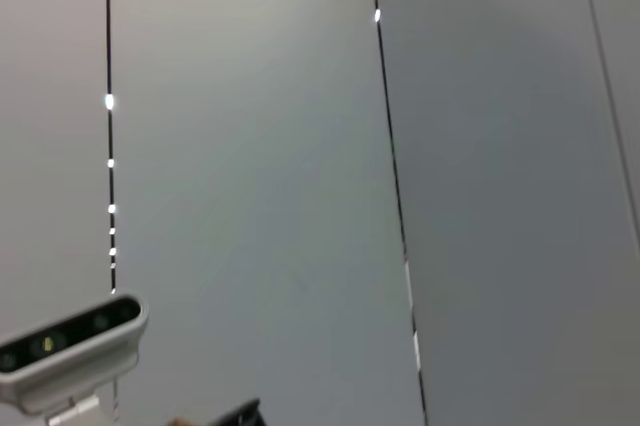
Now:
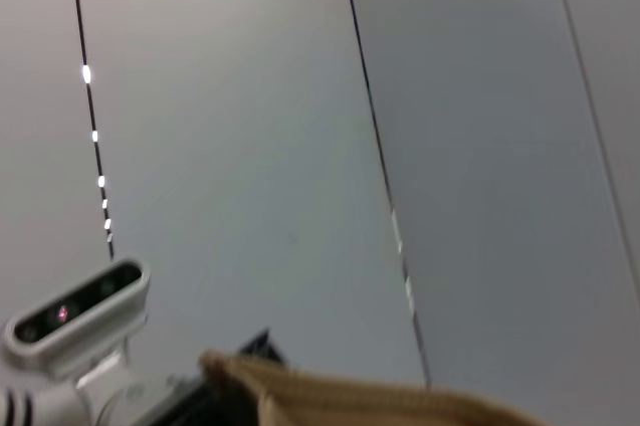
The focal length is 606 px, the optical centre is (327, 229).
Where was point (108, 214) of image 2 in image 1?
[114, 242]
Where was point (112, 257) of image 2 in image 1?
[112, 287]
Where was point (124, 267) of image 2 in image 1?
[122, 302]
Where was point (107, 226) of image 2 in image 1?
[111, 253]
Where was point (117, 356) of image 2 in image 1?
[96, 399]
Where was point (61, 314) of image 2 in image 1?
[46, 345]
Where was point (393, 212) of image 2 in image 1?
[406, 262]
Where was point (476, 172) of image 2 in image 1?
[497, 232]
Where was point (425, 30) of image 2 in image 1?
[454, 85]
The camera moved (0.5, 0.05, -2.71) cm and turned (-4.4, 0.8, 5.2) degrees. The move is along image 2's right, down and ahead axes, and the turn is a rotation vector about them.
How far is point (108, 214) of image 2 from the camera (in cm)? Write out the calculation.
Same point in image 1: (114, 242)
Lens distortion: small
Without the rotation = (114, 242) rotated by (4.4, -0.8, -5.2) degrees = (104, 215)
Parallax in x = 104 - 108 = -4 px, too small to triangulate
Estimated depth ~ 79.0 cm
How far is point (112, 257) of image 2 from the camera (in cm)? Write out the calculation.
Same point in image 1: (112, 287)
Lens distortion: small
Without the rotation = (112, 287) rotated by (4.4, -0.8, -5.2) degrees = (108, 260)
Parallax in x = 108 - 112 = -4 px, too small to triangulate
Estimated depth ~ 78.4 cm
